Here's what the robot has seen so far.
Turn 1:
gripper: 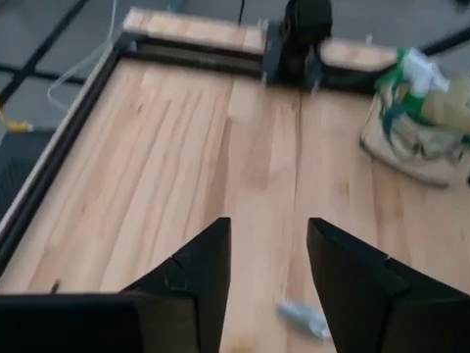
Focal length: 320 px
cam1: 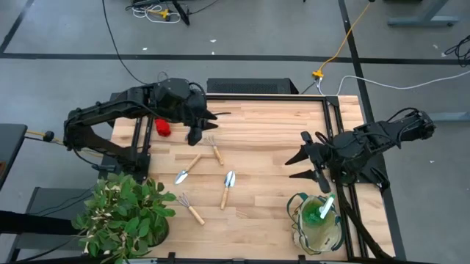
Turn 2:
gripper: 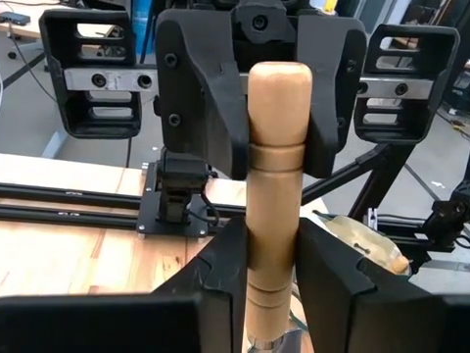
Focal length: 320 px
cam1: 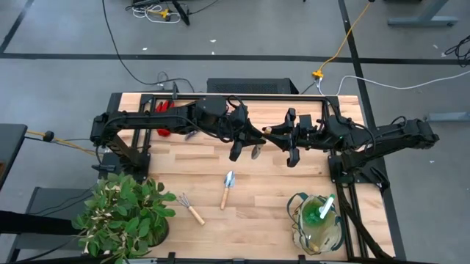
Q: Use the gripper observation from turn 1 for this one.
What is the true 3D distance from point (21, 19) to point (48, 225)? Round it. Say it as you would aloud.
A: Two hundred thirty centimetres.
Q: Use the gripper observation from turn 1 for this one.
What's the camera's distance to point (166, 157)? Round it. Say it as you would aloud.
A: Fifty-five centimetres.
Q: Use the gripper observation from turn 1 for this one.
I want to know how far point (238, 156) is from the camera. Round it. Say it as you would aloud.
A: Fifty-six centimetres.
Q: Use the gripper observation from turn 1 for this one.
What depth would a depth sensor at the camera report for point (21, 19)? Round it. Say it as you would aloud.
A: Two hundred thirteen centimetres.
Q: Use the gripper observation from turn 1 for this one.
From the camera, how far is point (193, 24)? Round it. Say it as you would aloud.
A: Seventy-six centimetres.
